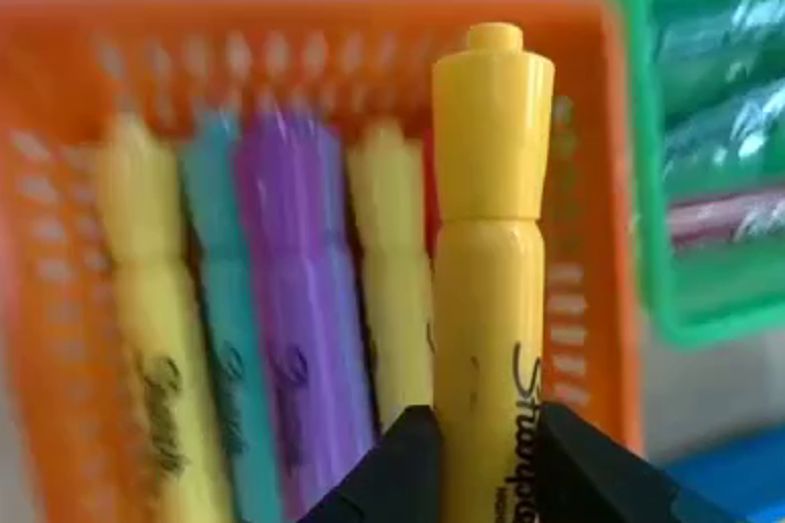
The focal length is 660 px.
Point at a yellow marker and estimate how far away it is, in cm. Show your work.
Location: (493, 80)
Endpoints: (435, 360), (539, 361)
Apparent size = √((539 − 435)² + (361 − 360)²) = 104 px
Physical size ≈ 1.5 cm
Distance = focal length × physical size ÷ apparent size = 660 × 1.5 ÷ 104 = 9.5 cm
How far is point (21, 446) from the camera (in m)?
0.151
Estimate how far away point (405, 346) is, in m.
0.156
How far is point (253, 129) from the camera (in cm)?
13.3
